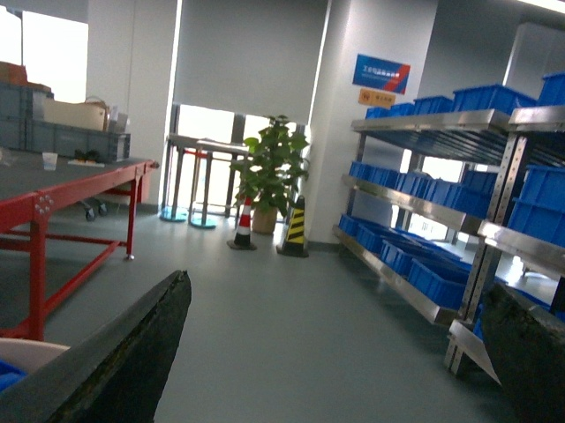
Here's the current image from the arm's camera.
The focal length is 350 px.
Camera-to-surface at [547, 389] range?
The surface at [547, 389] appears at a camera distance of 7.3 cm.
Give the depth of the surface at [514, 195] relative to the camera.
Looking through the camera, the surface at [514, 195] is about 182.7 cm away.
Is the surface at [465, 211] set back farther from the camera than the surface at [136, 381]? (yes/no)
Yes
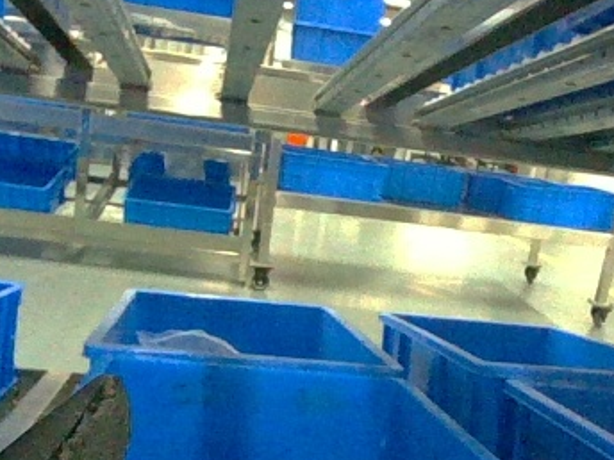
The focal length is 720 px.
Camera-to-surface at [522, 100] range?
The surface at [522, 100] appears at a camera distance of 83.4 cm.
Give the depth of the surface at [493, 435] relative to the camera.
Looking through the camera, the surface at [493, 435] is about 82.7 cm away.
Is the surface at [186, 111] set back farther from the camera than the surface at [436, 0]? (yes/no)
Yes
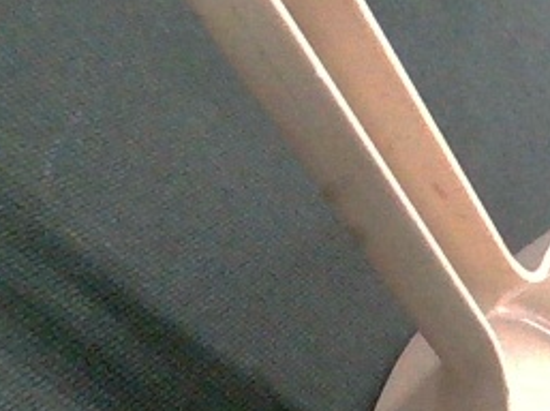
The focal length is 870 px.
Camera-to-surface at [144, 409] range?
The surface at [144, 409] appears at a camera distance of 20.2 cm.
Give the depth of the surface at [354, 46] relative to the camera.
Looking through the camera, the surface at [354, 46] is about 17.3 cm away.
Is the surface at [159, 379] set back farther from the camera than the surface at [489, 65]? (yes/no)
No
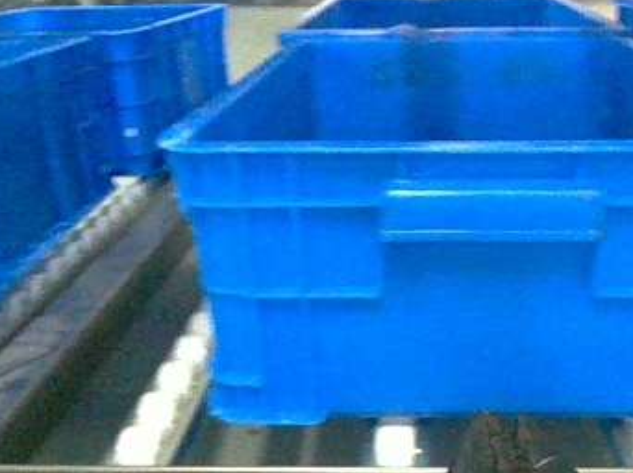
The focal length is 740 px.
Camera-to-surface at [215, 230] range?
The surface at [215, 230] appears at a camera distance of 38.6 cm.
Give the depth of the surface at [60, 388] relative to the camera.
Looking through the camera, the surface at [60, 388] is about 50.2 cm away.
Is the surface at [465, 387] set back farther from the camera than the surface at [58, 85]? (yes/no)
No
